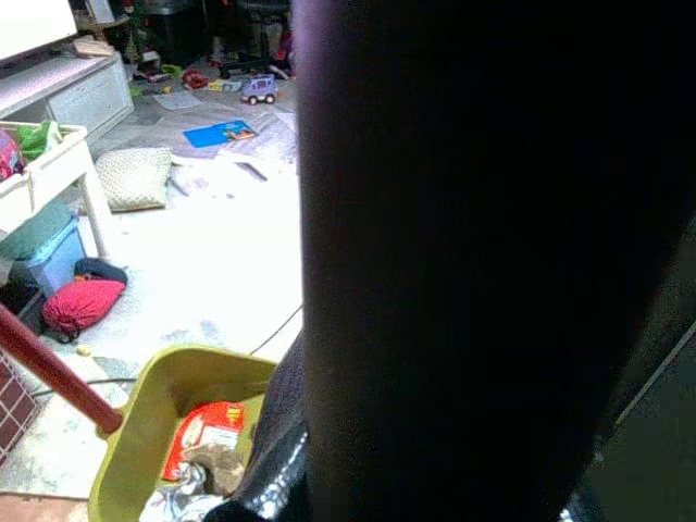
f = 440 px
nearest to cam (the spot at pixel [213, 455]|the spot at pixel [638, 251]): the spot at pixel [638, 251]
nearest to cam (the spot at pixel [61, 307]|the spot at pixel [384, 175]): the spot at pixel [384, 175]
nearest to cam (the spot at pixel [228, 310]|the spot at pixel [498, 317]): the spot at pixel [498, 317]
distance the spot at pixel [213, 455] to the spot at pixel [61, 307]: 76.4 cm
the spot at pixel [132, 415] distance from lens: 50.6 cm
